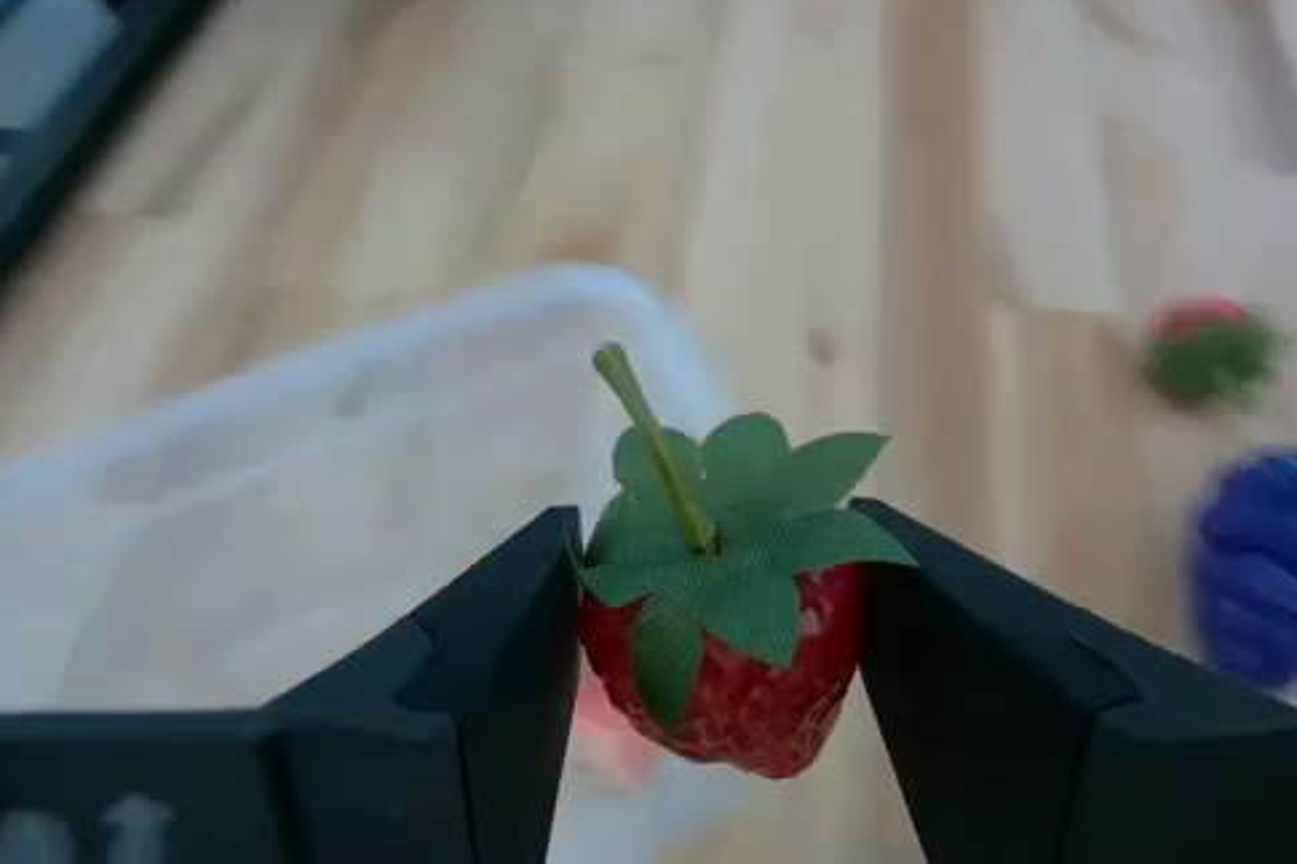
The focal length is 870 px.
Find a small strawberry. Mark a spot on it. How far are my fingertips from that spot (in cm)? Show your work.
Where the fingertips would meet: at (709, 542), depth ≈ 11.0 cm
Small strawberry: at (723, 595), depth ≈ 8.5 cm
Ahead = object depth − fingertip depth = 8.5 − 11.0 = -2.5 cm
Right of the fingertips ≈ -0.1 cm
Down from the fingertips ≈ 0.1 cm
Total distance = √(ahead² + right² + down²) = √((-2.5)² + (-0.1)² + 0.1²) = 2.5 cm
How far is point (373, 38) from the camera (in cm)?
39.8
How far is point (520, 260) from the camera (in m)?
0.320
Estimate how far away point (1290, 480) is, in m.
0.221
